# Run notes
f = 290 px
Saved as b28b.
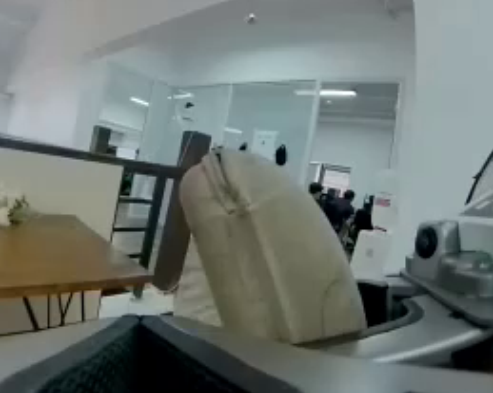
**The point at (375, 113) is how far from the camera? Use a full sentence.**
The point at (375, 113) lies at roughly 14.6 ft from the camera.

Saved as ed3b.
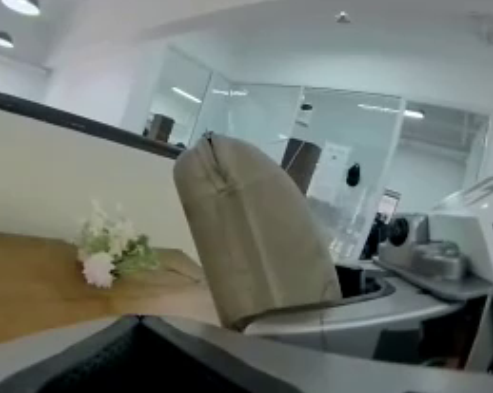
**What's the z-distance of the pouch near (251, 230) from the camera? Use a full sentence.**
The camera depth at the pouch near (251, 230) is 0.4 ft.

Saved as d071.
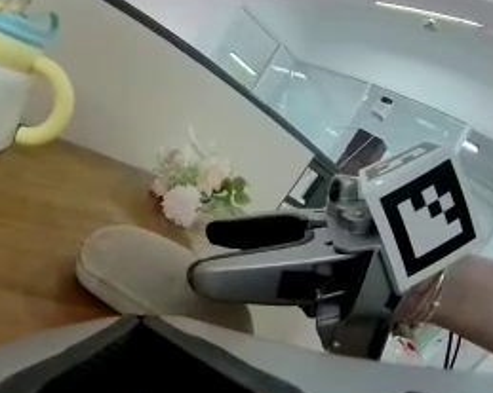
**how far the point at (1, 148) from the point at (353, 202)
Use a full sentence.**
The point at (1, 148) and the point at (353, 202) are 1.2 ft apart.

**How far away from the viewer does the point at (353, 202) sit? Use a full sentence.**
The point at (353, 202) is at a depth of 0.7 ft.

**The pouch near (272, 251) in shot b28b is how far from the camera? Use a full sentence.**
The pouch near (272, 251) in shot b28b lies at roughly 0.4 ft from the camera.

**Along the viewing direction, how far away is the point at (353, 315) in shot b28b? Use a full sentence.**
The depth of the point at (353, 315) in shot b28b is 0.4 ft.

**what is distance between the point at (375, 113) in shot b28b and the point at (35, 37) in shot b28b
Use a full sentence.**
A string stretched from the point at (375, 113) in shot b28b to the point at (35, 37) in shot b28b would measure 18.9 ft.

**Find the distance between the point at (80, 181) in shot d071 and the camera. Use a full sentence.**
The depth of the point at (80, 181) in shot d071 is 1.1 ft.

